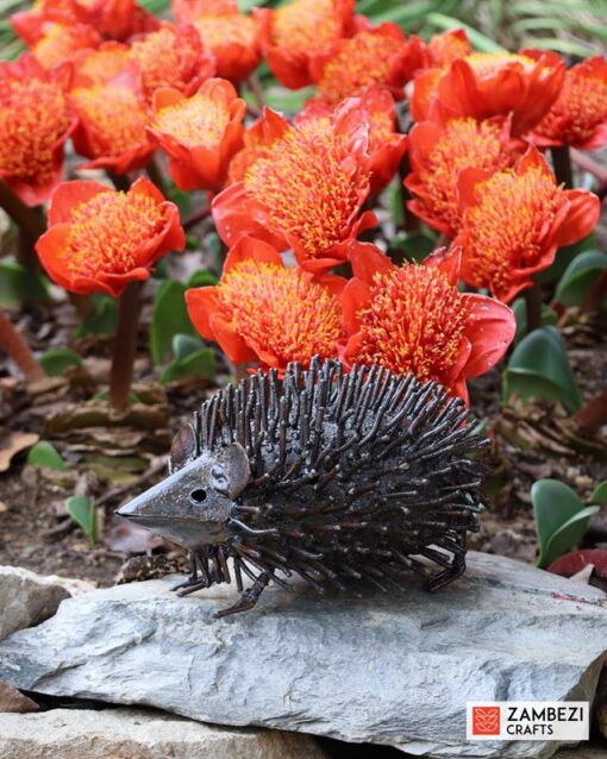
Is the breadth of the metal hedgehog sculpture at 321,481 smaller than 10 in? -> yep
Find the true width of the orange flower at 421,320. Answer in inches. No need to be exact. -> 4 in, roughly.
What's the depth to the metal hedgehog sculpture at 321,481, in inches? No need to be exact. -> About 37 in from the camera.
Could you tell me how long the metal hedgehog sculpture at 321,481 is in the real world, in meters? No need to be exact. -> Best guess, 0.20 m.
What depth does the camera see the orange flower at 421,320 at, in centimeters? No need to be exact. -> Looks like 107 cm.
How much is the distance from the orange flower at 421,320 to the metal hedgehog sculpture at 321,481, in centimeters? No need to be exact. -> About 16 cm apart.
